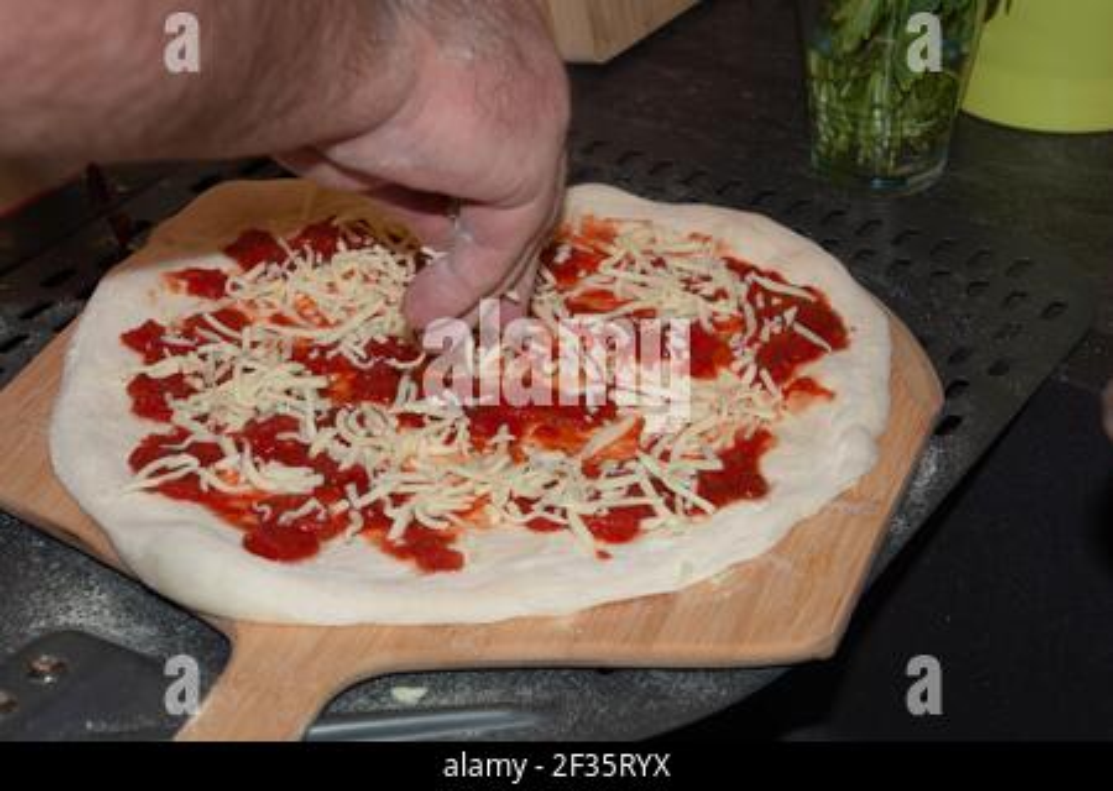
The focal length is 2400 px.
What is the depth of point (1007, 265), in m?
0.971
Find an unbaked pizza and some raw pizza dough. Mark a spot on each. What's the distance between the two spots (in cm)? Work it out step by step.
Unbaked pizza: at (461, 433), depth ~ 87.4 cm
Raw pizza dough: at (495, 559), depth ~ 82.5 cm
Gap across the image ~ 4.5 cm
Depth gap = 87.4 - 82.5 = 4.9 cm
Straight-line distance = sqrt(gap across the image**2 + depth gap**2) = sqrt(4.5**2 + 4.9**2) = 6.7 cm
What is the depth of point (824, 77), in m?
1.006
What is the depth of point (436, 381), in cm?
90.7
